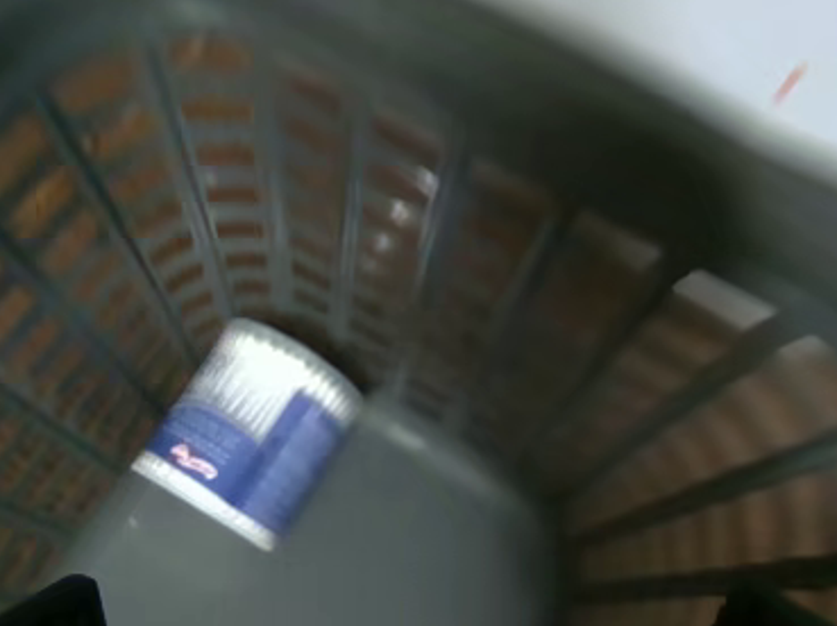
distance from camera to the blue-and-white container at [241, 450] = 324 mm
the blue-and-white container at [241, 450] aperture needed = 72 mm
